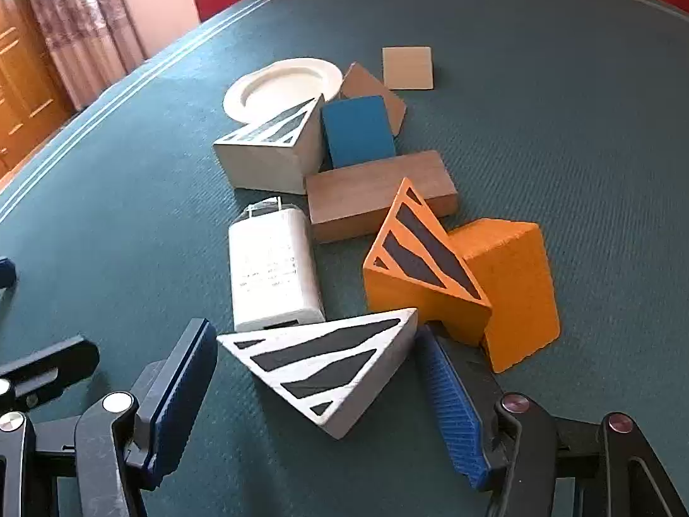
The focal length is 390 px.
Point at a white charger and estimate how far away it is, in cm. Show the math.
Position in the image: (276, 266)
Opposite edges: (229, 268), (312, 257)
Size in pixels = √((312 - 229)² + (268 - 257)²) = 84 px
True size ≈ 2.9 cm
Distance from the camera = focal length · true size / size in pixels = 390 · 2.9 / 84 = 13.5 cm
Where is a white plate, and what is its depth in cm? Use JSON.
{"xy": [282, 86], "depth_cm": 21.1}
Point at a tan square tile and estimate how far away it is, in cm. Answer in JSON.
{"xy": [408, 69], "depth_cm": 21.6}
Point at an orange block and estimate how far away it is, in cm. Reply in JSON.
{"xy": [518, 288], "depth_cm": 10.9}
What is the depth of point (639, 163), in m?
0.149
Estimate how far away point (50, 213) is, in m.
0.217
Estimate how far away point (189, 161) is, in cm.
21.5
